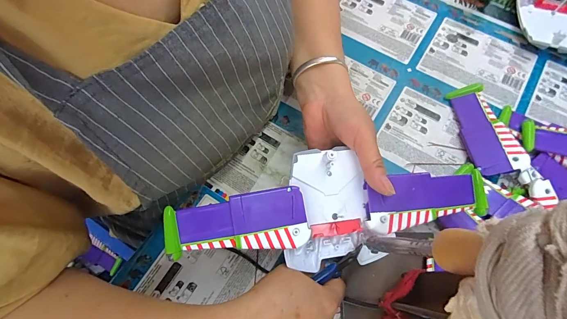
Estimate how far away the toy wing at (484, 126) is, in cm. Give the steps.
Endpoints: (454, 90), (509, 172)
Actual size ≈ 12.1 cm
Apparent size = √((509 − 454)² + (172 − 90)²) = 99 px
Focal length ≈ 310 px
Distance from the camera = focal length × actual size ÷ apparent size = 310 × 12.1 ÷ 99 = 37.9 cm
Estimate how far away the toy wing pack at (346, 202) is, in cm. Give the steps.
Endpoints: (163, 225), (482, 175)
Actual size ≈ 30.6 cm
Apparent size = √((482 − 163)² + (225 − 175)²) = 323 px
Distance from the camera = focal length × actual size ÷ apparent size = 310 × 30.6 ÷ 323 = 29.4 cm
